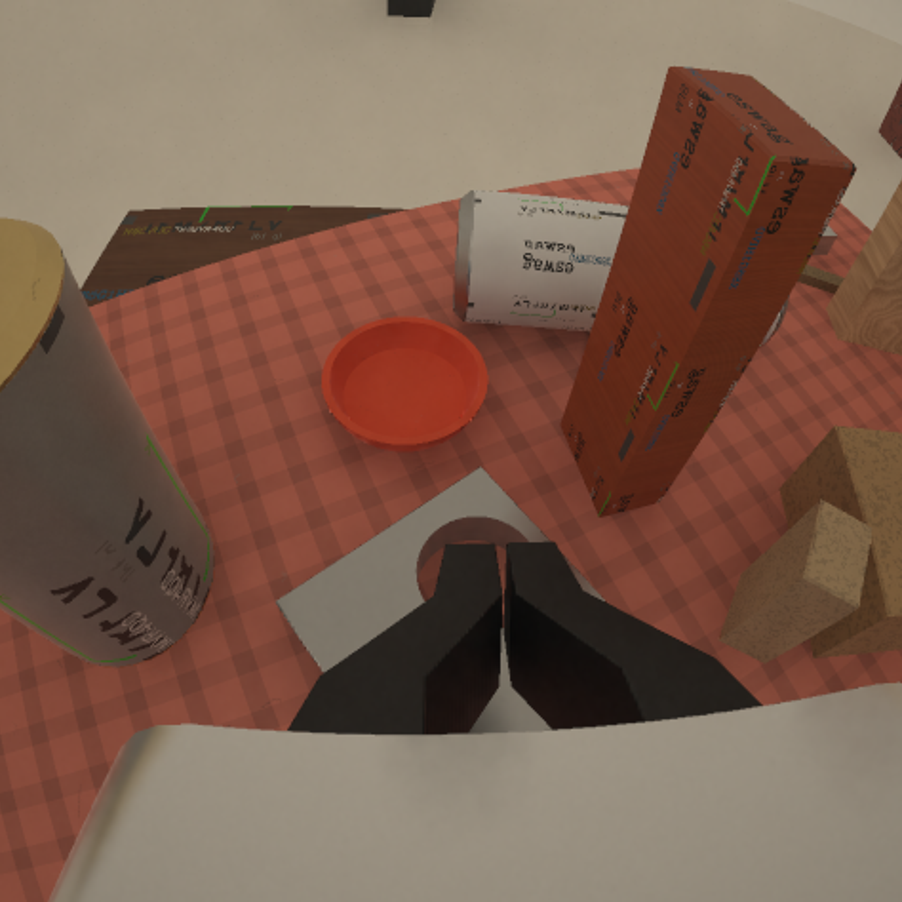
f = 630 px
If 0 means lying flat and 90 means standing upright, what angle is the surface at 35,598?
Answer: Roughly 90 deg.
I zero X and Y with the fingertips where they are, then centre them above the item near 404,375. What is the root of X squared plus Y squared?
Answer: Roughly 0.104 metres.
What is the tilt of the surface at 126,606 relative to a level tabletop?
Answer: Roughly 90 deg.
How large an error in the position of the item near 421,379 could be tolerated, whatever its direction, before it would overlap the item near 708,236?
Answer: Roughly 0.029 metres.
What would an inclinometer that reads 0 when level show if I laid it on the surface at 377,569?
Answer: Roughly 0 deg.
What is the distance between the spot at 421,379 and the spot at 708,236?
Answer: Roughly 0.133 metres.
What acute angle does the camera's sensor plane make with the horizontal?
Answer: Roughly 33 deg.
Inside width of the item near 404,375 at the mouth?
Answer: Roughly 0.053 metres.
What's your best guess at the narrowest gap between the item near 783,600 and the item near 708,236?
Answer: Roughly 0.039 metres.
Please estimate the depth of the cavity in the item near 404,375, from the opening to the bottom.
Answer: Roughly 0.011 metres.
